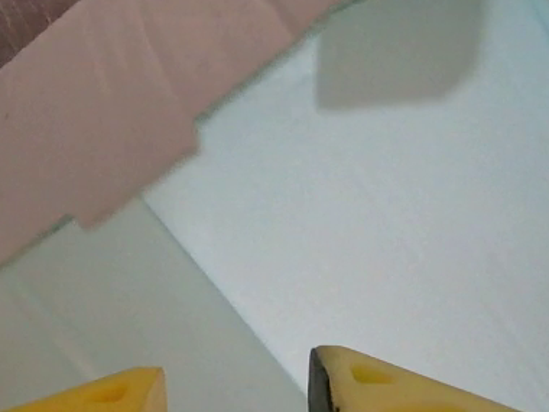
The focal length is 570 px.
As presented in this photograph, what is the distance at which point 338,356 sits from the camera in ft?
0.28

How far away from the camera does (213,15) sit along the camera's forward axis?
7.5 centimetres

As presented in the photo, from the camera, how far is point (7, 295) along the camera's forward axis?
4.73 inches

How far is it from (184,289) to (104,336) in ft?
0.08

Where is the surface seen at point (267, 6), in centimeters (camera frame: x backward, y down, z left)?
(-7.2, -2.6, 0.1)

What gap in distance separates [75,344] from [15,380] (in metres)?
0.01

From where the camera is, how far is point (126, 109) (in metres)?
0.08

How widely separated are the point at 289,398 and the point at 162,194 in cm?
7.0

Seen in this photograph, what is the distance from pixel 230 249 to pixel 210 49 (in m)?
0.09

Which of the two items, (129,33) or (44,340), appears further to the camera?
(44,340)

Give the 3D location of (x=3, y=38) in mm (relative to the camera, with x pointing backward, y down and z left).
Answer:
(-123, -38, 62)

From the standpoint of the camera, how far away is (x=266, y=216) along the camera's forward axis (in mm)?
157

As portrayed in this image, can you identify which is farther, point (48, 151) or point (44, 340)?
point (44, 340)

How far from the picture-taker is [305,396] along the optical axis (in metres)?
0.17

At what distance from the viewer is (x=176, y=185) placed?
147 mm

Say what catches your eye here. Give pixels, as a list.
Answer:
- paper box (425,195)

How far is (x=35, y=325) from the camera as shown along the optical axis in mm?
123
